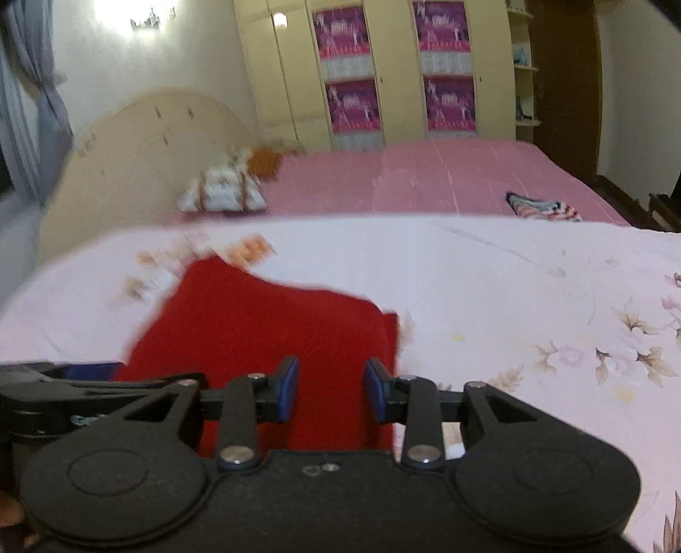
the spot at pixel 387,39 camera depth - 1.7 m.
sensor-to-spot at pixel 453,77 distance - 1.8 m.
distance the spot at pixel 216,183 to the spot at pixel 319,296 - 1.2 m.
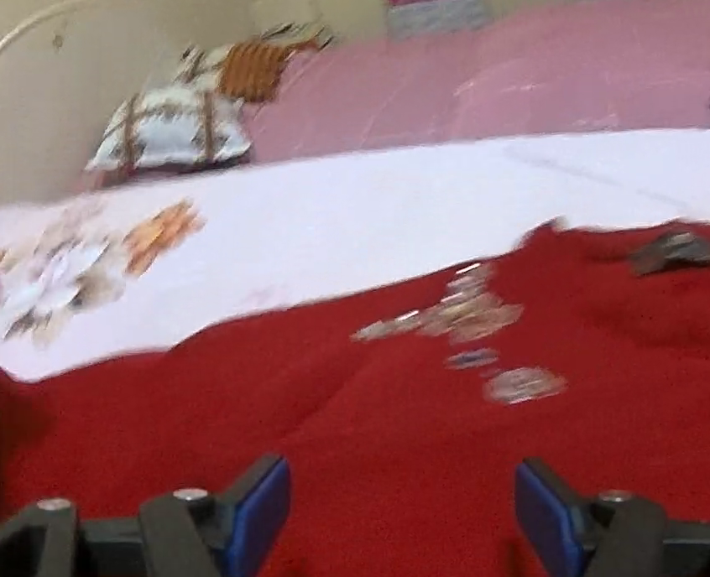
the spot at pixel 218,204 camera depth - 0.4 m.
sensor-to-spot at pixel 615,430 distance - 0.2 m.
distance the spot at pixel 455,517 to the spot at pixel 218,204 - 0.3 m.
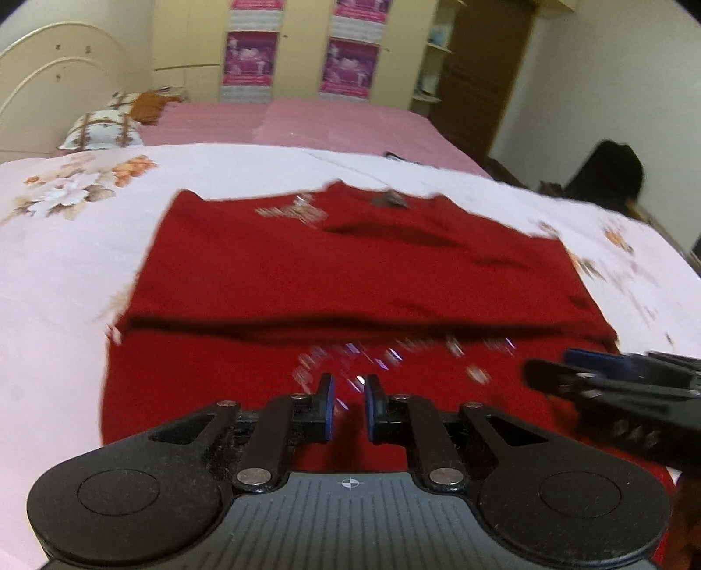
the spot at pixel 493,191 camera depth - 0.5 m.
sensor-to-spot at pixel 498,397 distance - 0.2 m.
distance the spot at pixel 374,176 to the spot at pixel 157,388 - 0.3 m.
